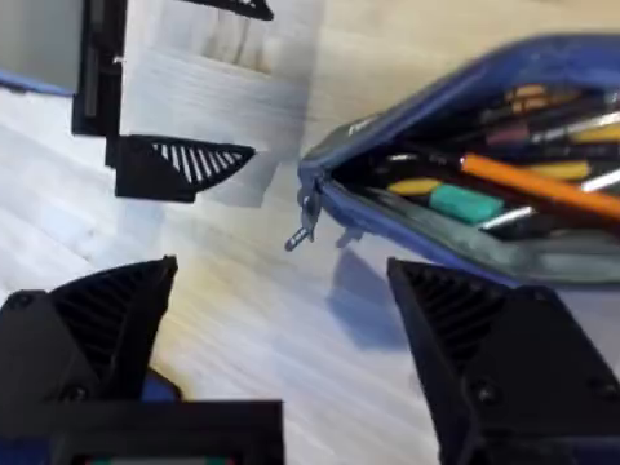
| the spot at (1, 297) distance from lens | 54 cm |
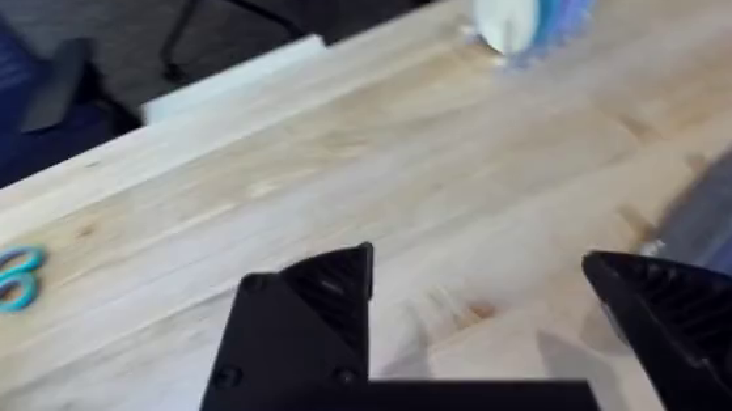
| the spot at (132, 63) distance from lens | 197 cm |
